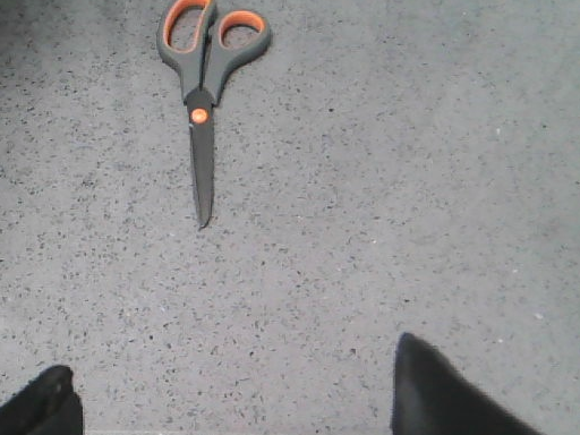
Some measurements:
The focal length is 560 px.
In which direction and by how much should the end effector translate sideways to align with the scissors? 2.4 cm left.
how much up/down does the arm need to go, in the gripper's frame, to face the scissors straight on 4.8 cm up.
if the hand moves 10 cm straight ahead, does it still fall short of the scissors Yep.
